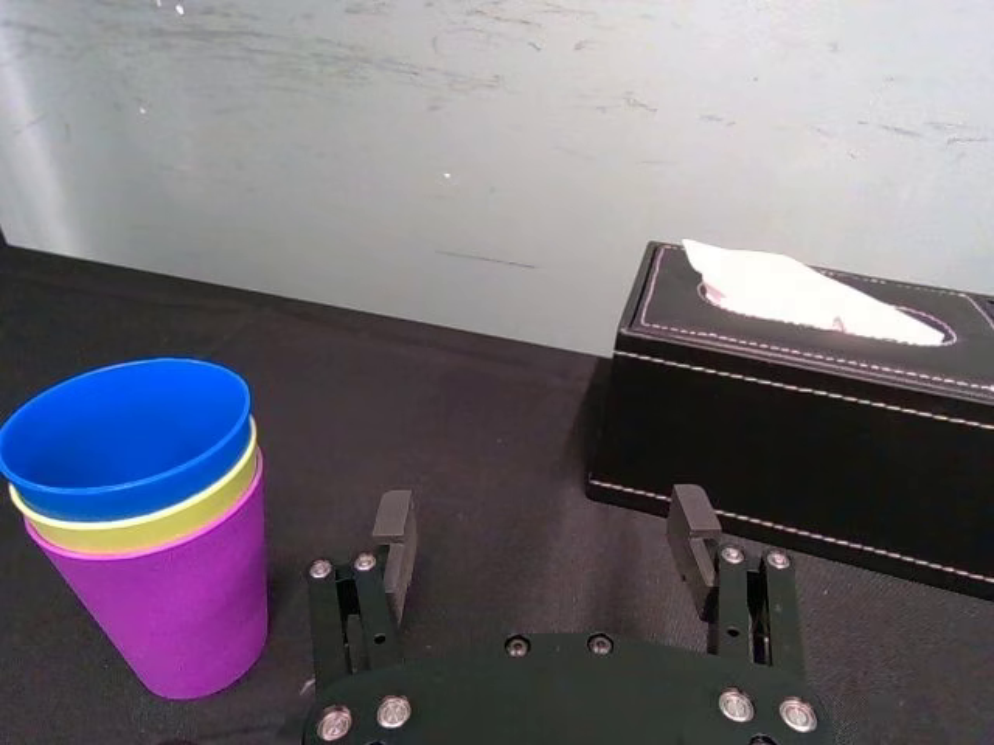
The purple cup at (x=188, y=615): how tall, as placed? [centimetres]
8.1
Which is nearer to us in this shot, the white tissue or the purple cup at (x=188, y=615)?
purple cup
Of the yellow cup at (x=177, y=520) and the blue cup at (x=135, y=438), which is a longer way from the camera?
blue cup
